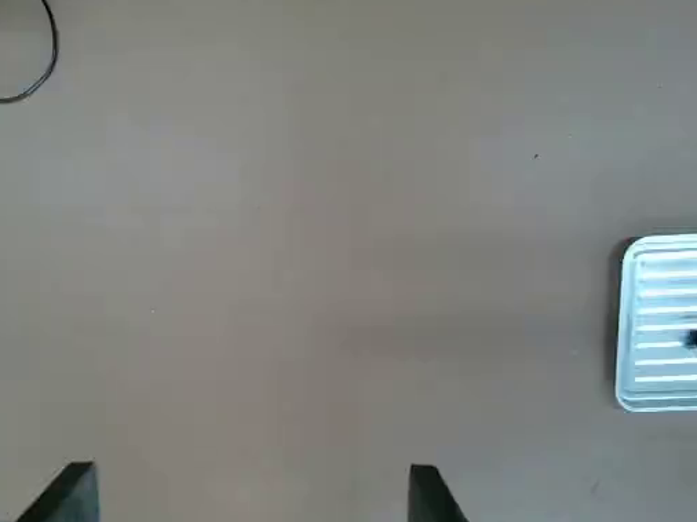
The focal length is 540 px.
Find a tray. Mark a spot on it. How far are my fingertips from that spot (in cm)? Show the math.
Where the fingertips would meet: at (256, 473), depth ≈ 15.6 cm
Tray: at (654, 278), depth ≈ 58.3 cm
Forward = object depth - fingertip depth = 58.3 - 15.6 = 42.7 cm
Right of the fingertips ≈ 41.6 cm
Down from the fingertips ≈ -7.4 cm
Distance = sqrt(forward^2 + right^2 + down^2) = sqrt(42.7^2 + 41.6^2 + (-7.4)^2) = 60.1 cm
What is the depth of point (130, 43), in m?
0.561
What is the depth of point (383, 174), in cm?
57.6
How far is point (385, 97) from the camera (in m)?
0.562
